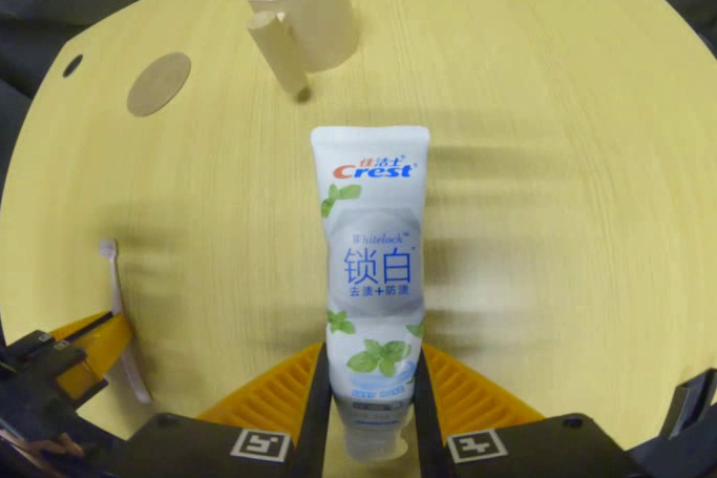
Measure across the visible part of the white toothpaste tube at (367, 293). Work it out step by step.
Physical size ≈ 3.3 cm
Edges: (328, 294), (422, 293)
Size in pixels = √((422 − 328)² + (294 − 293)²) = 94 px
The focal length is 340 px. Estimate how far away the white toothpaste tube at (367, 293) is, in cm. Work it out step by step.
Distance from the camera = focal length × physical size / size in pixels = 340 × 3.3 / 94 = 11.9 cm
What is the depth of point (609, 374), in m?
0.169
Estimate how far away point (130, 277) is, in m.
0.241
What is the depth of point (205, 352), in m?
0.214
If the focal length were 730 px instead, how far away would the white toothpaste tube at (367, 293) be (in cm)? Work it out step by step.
Distance from the camera = focal length × physical size / size in pixels = 730 × 3.3 / 94 = 25.6 cm
